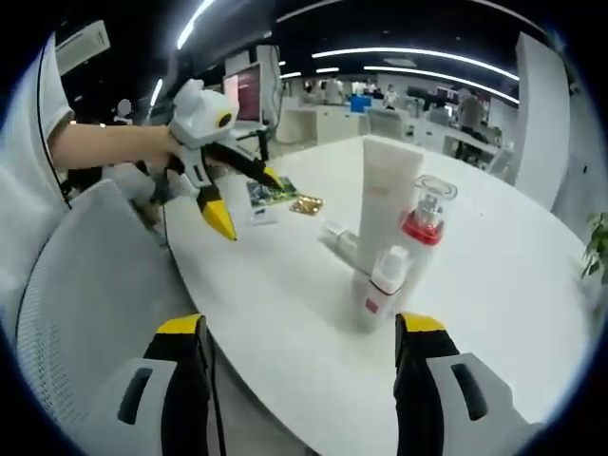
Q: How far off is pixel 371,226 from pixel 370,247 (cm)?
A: ~2.7 cm
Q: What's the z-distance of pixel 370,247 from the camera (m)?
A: That's 0.219 m.
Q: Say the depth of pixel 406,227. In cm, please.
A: It's about 16.7 cm away.
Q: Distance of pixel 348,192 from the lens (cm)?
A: Close to 48.6 cm.
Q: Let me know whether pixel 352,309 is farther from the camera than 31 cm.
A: nope
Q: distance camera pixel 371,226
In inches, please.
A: It's about 8.1 in away.
